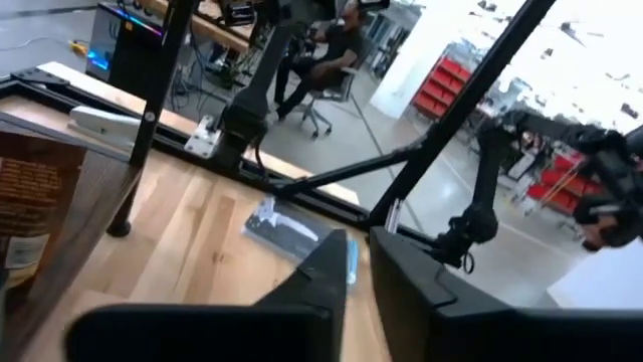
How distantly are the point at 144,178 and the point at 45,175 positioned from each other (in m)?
0.386

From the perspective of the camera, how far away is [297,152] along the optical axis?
3.098 m

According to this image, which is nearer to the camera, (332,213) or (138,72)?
(332,213)

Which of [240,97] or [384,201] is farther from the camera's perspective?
[384,201]

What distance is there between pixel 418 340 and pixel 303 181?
639 mm

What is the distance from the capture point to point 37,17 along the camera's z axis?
2673 mm

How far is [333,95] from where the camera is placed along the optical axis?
12.273 ft

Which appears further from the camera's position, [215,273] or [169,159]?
[169,159]

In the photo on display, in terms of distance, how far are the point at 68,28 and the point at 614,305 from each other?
5.388 m

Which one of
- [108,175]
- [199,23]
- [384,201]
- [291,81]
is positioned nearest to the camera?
[108,175]

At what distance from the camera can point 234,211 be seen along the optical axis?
1.949ft

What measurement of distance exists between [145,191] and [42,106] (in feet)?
0.829

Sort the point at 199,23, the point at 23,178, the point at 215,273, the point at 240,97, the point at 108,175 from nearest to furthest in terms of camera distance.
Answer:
the point at 23,178 < the point at 108,175 < the point at 215,273 < the point at 240,97 < the point at 199,23

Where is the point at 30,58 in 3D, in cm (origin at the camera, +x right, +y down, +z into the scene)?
(-194.1, -82.8, 213.7)

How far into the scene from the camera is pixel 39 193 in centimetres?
18.8

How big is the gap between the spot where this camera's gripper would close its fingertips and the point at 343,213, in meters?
0.651

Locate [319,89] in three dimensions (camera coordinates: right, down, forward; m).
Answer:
(-0.039, -0.984, 3.416)

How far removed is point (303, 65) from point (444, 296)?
135.23 inches

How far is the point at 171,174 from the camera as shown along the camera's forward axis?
23.23 inches

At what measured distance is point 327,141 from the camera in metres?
3.749

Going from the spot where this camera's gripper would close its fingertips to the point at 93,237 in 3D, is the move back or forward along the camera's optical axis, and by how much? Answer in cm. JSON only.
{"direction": "forward", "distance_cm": 17.2}

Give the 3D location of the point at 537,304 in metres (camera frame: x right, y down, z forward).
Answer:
(1.947, 1.097, 2.942)

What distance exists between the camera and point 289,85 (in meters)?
3.510

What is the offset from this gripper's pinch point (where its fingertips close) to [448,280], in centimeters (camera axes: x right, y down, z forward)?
(1.6, 0.1, -4.3)

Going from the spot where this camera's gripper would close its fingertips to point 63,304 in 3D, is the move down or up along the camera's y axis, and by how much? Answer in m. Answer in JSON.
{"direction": "down", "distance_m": 0.105}

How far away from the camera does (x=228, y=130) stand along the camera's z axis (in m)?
0.632

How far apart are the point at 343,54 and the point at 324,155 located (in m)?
1.007
